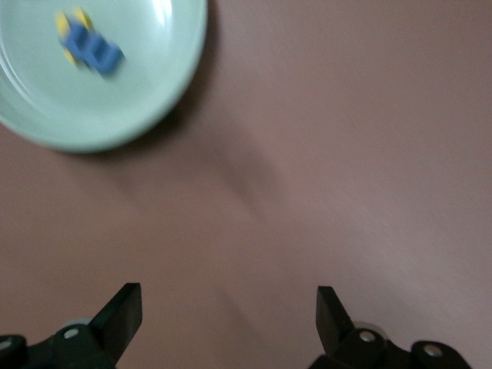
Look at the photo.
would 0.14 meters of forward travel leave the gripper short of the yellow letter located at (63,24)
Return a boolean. False
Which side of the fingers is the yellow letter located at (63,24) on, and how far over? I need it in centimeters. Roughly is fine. Something like 13 centimeters left.
